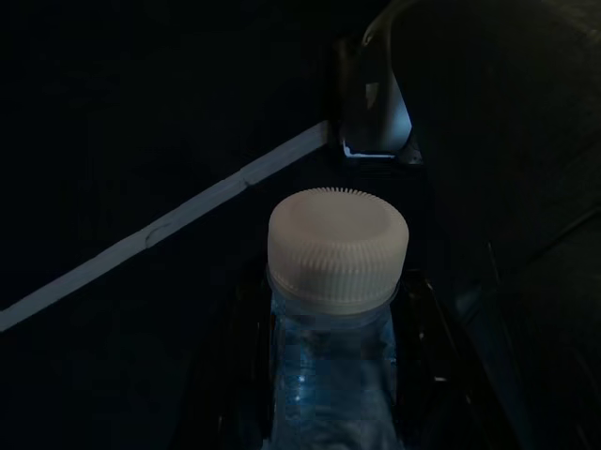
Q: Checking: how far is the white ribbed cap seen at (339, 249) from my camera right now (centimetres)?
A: About 6.6 centimetres
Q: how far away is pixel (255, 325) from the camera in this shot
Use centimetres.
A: About 7.2 centimetres
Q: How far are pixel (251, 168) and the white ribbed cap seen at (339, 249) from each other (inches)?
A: About 18.0 inches
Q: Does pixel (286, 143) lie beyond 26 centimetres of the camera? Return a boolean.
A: True
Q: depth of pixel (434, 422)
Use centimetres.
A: About 6.9 centimetres
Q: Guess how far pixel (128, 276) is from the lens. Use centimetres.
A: About 52.8 centimetres
